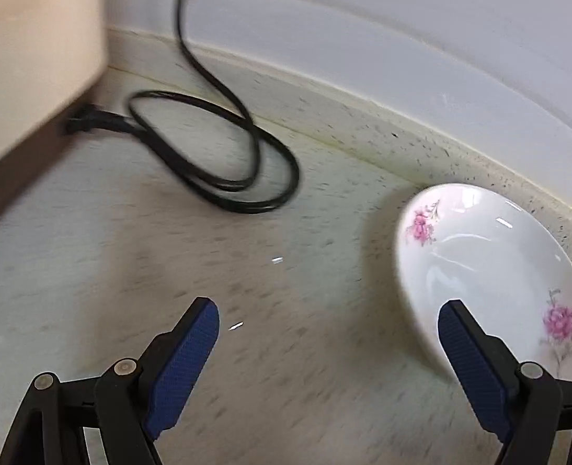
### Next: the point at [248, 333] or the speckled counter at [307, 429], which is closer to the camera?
the speckled counter at [307, 429]

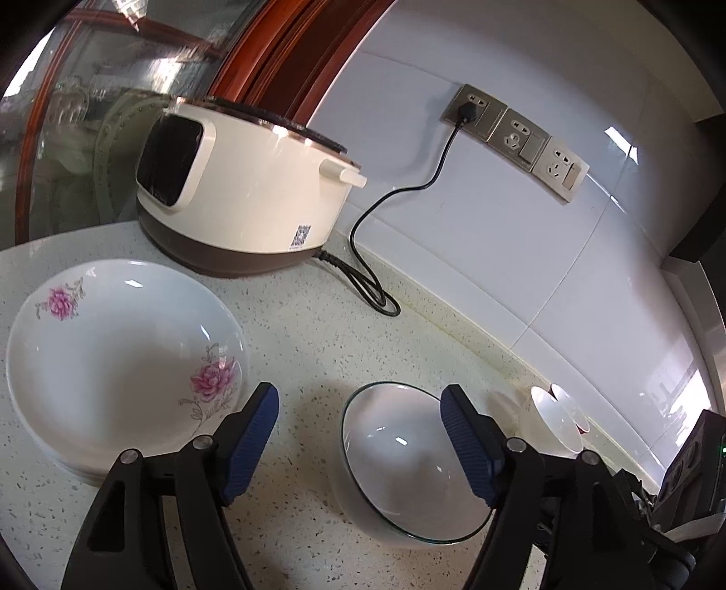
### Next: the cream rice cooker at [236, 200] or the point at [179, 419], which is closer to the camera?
the point at [179, 419]

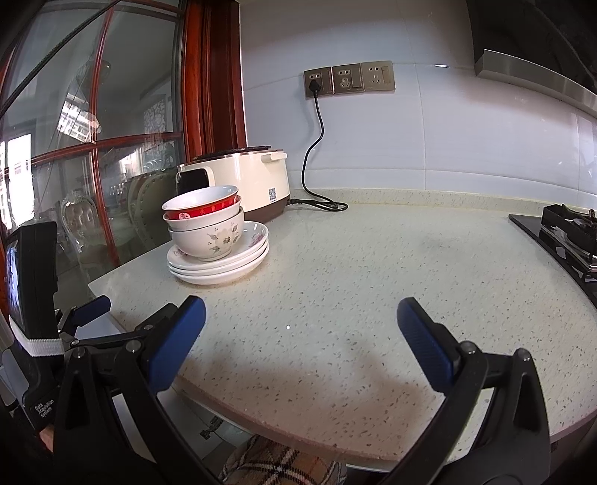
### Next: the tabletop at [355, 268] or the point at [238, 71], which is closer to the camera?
the tabletop at [355, 268]

